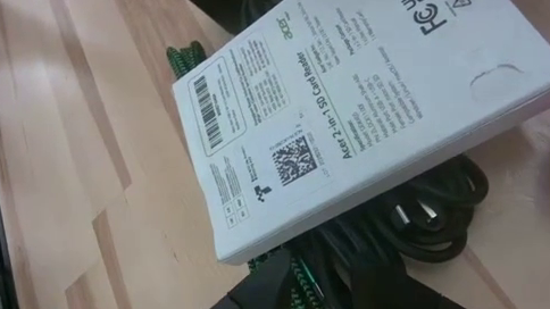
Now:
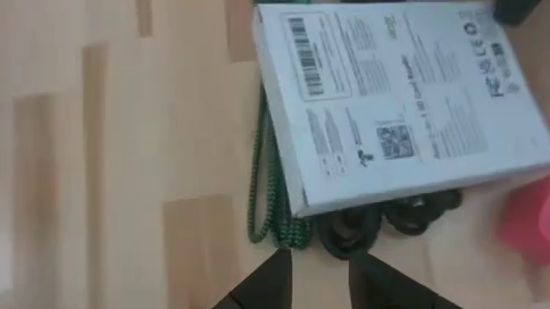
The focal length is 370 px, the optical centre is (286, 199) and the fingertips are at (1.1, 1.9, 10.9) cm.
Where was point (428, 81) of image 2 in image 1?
[329, 66]
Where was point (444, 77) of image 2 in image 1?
[350, 50]
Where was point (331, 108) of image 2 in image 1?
[229, 153]
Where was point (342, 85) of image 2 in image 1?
[237, 123]
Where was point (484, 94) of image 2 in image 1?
[413, 38]
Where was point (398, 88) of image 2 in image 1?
[294, 94]
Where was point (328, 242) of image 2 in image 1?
[339, 307]
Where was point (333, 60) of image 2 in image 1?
[229, 101]
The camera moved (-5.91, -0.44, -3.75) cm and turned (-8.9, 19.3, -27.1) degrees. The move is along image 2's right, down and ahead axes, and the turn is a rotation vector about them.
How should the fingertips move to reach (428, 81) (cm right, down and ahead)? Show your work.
In image 1: (329, 66)
Lens distortion: small
With the camera's turn undone = (329, 66) rotated by (8.9, -19.3, 27.1) degrees = (280, 8)
Parallax in x = 280 - 428 = -148 px
Pixels from centre = 280 - 286 = -6 px
Depth = (focal length · move right - pixels from centre · move ahead) / parallax = (370 · (-5.91) - (-6) · (-3.75)) / (-148) = (-2186.7 - 22.5) / (-148) = -2209.2 / (-148) = 14.9 cm
Right of the camera = (x - centre x) · depth / focal length = (428 - 286) · 14.9 / 370 = 5.7 cm
Down from the camera = (y - centre y) · depth / focal length = (81 - 199) · 14.9 / 370 = -4.8 cm
From the fingertips = (right, down, depth) - fingertips = (5.7, -4.8, 14.9) - (1.1, 1.9, 10.9) = (4.6, -6.7, 4.0) cm
Is that point where the fingertips would close? no
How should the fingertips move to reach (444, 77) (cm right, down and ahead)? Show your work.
In image 1: (350, 50)
Lens distortion: small
With the camera's turn undone = (350, 50) rotated by (8.9, -19.3, 27.1) degrees = (306, 6)
Parallax in x = 306 - 444 = -138 px
Pixels from centre = 306 - 286 = 20 px
Depth = (focal length · move right - pixels from centre · move ahead) / parallax = (370 · (-5.91) - 20 · (-3.75)) / (-138) = (-2186.7 - (-75)) / (-138) = -2111.7 / (-138) = 15.3 cm
Right of the camera = (x - centre x) · depth / focal length = (444 - 286) · 15.3 / 370 = 6.5 cm
Down from the camera = (y - centre y) · depth / focal length = (77 - 199) · 15.3 / 370 = -5.0 cm
From the fingertips = (right, down, depth) - fingertips = (6.5, -5.0, 15.3) - (1.1, 1.9, 10.9) = (5.4, -6.9, 4.4) cm
Is that point where the fingertips would close? no
